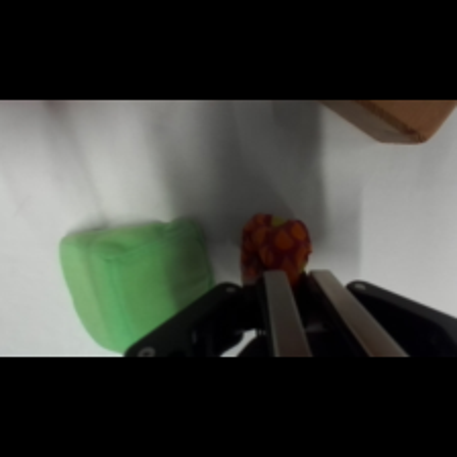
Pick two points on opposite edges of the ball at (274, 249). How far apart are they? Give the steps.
Real size ≈ 3.9 cm
Edge pixels: (241, 248), (310, 251)
Size in pixels = √((310 - 241)² + (251 - 248)²) = 69 px
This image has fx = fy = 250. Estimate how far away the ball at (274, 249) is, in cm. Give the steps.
Distance = focal length × real size / size in pixels = 250 × 3.9 / 69 = 14.1 cm
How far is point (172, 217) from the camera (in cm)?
17.0
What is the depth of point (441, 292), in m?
0.189
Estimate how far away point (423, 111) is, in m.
0.115
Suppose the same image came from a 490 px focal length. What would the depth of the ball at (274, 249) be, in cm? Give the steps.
Distance = focal length × real size / size in pixels = 490 × 3.9 / 69 = 27.7 cm
